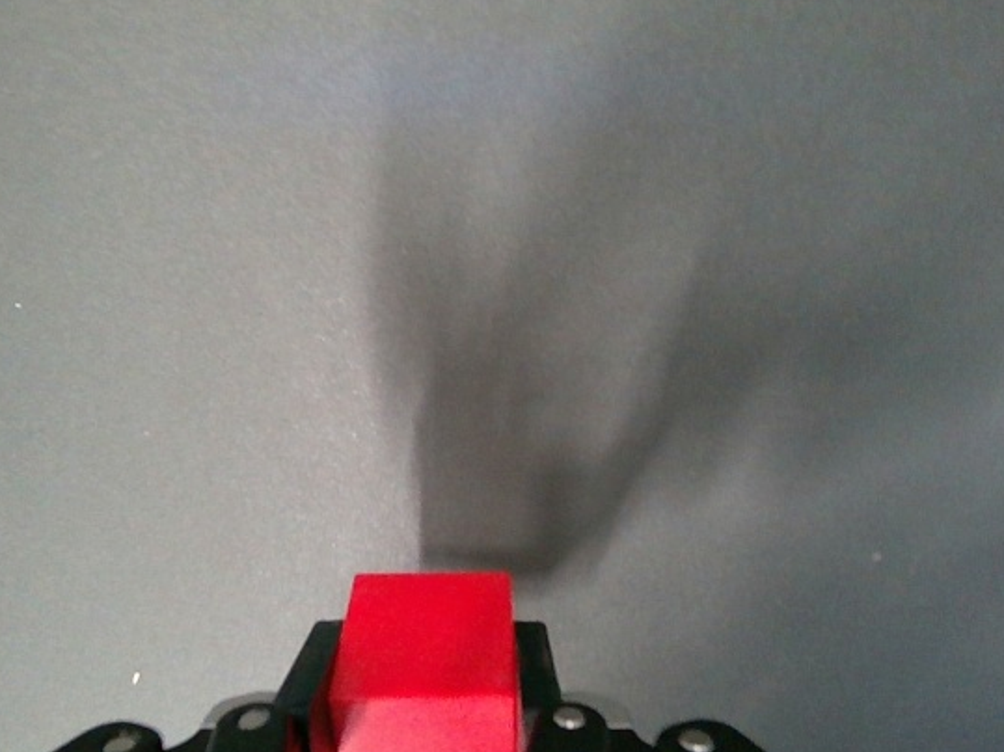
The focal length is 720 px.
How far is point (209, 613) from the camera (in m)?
0.21
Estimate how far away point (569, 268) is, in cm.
15.3
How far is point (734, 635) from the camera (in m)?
0.19
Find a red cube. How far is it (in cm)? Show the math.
Location: (421, 689)
Edge pixels: (328, 692), (520, 692)
Size in pixels = 520 - 328 = 192 px
True size: about 3.5 cm
Distance = focal length * true size / size in pixels = 720 * 3.5 / 192 = 13.1 cm
